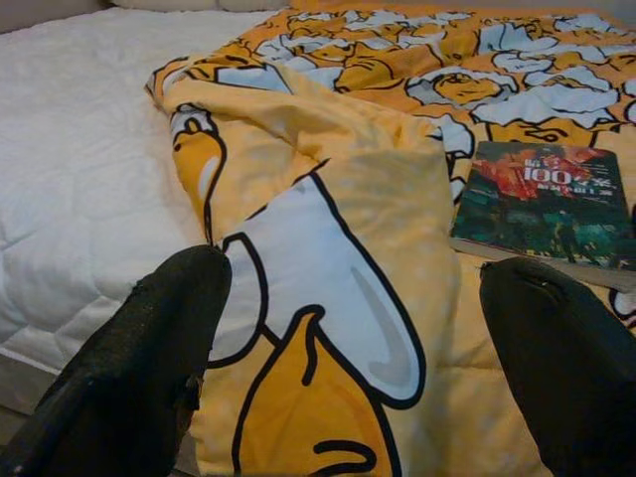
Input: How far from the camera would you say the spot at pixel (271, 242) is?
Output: 11.8 in
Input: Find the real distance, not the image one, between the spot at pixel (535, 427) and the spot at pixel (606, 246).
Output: 12.5 in
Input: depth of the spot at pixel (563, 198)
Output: 15.4 in
